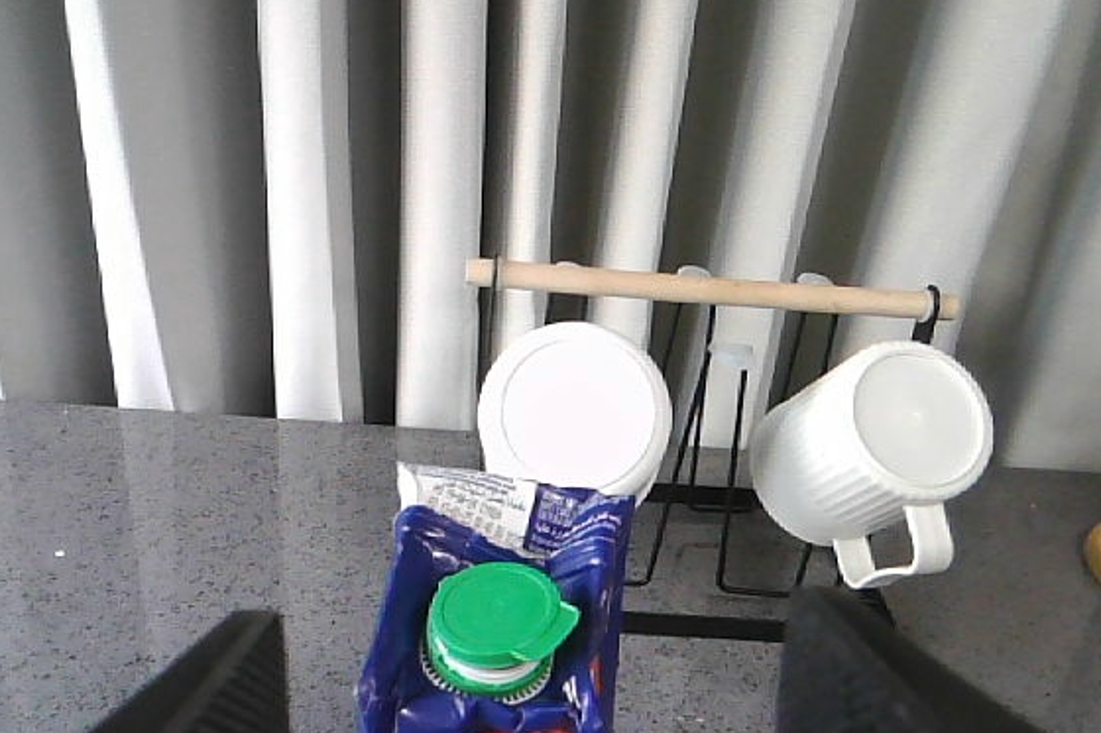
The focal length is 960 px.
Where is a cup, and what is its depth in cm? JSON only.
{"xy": [868, 451], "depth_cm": 41.7}
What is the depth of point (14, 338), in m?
0.64
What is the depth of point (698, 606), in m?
0.52
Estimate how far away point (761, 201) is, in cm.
57.6
